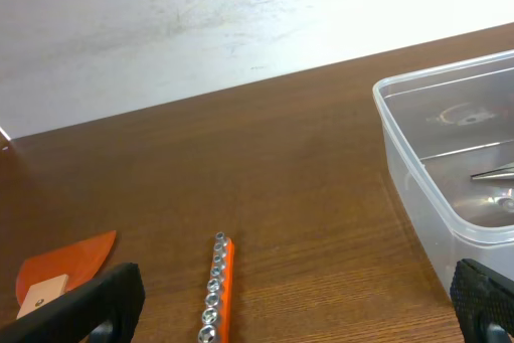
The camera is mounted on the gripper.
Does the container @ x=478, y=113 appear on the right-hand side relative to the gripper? Yes
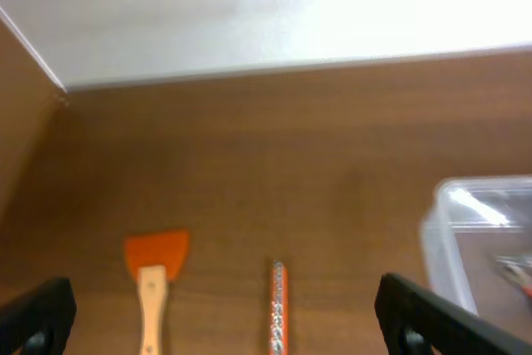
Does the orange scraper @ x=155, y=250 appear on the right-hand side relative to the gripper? No
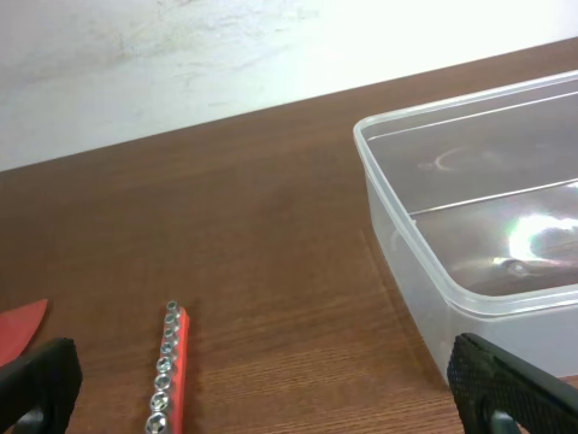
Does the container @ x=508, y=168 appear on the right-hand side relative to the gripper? Yes
